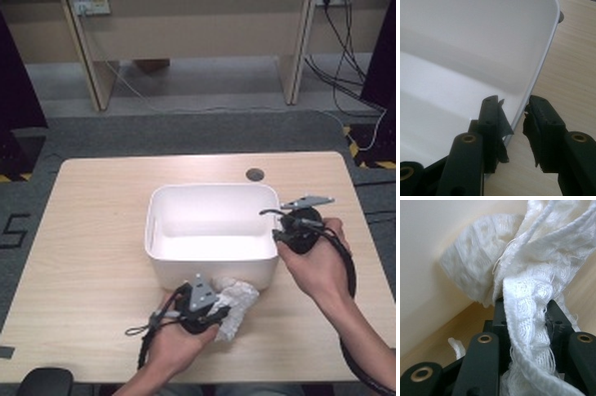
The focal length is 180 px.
In this picture, how far from the camera is the cloth at (x=528, y=282) (centimetres)? Leave out the unit.
=> 9.1
In this picture, how far from the camera is the point at (x=592, y=223) (centimetres)? Leave out the unit.
=> 8.6
In this picture, how far from the camera is the point at (x=572, y=350) (centimetres)? Leave out the unit.
=> 6.7
In this picture, how far from the camera is the point at (x=442, y=337) (centimetres)? Leave out the unit.
=> 15.7
In this picture, how far from the camera is the point at (x=575, y=215) (centimetres)? Leave out the unit.
=> 8.6
In this picture, how far from the camera is the point at (x=444, y=331) (centimetres)? Leave out the unit.
=> 16.0
